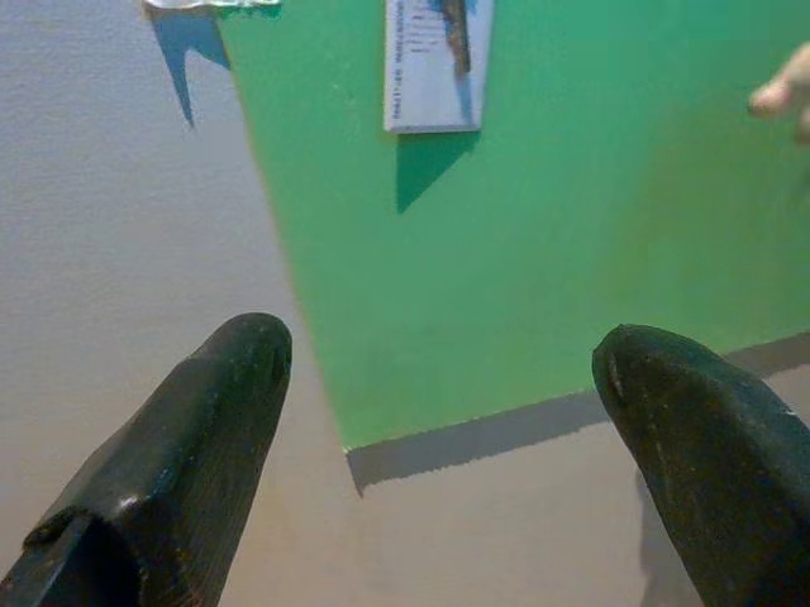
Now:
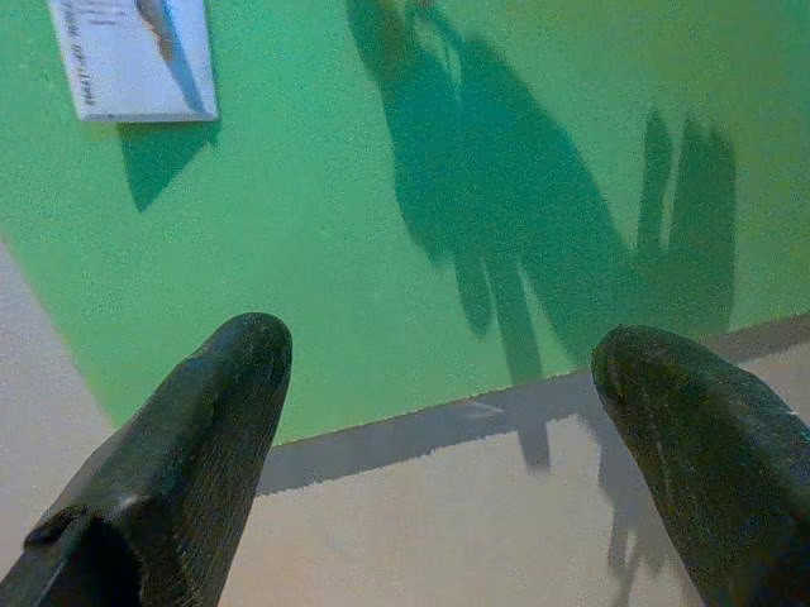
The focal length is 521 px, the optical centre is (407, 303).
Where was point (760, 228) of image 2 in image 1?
out of view
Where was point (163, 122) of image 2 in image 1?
[436, 132]
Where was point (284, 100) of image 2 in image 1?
[535, 115]
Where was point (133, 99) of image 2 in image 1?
[423, 112]
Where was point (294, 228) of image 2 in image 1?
[520, 228]
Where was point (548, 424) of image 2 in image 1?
hidden
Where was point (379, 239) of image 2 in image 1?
[586, 239]
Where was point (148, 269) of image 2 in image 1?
[392, 264]
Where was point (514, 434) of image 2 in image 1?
hidden
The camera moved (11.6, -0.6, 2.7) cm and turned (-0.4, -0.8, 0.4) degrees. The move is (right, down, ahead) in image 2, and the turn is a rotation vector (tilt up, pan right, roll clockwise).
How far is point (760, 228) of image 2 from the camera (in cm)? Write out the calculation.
Match in image 1: out of view, so can't triangulate
Depth ≈ 30.5 cm
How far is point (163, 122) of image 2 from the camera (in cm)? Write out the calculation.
Match in image 1: (436, 132)
Lens distortion: small
Corrected for the turn = (436, 132) rotated by (0.4, 0.8, -0.4) degrees = (442, 128)
Shift in x = 442 - 163 = 279 px
Pixels from centre = 442 - 407 = 35 px
Depth = (focal length × move right - pixels from centre × move ahead) / shift = (521 × 11.6 - 35 × 2.7) / 279 = (6043.6 - 94.5) / 279 = 5949.1 / 279 = 21.3 cm
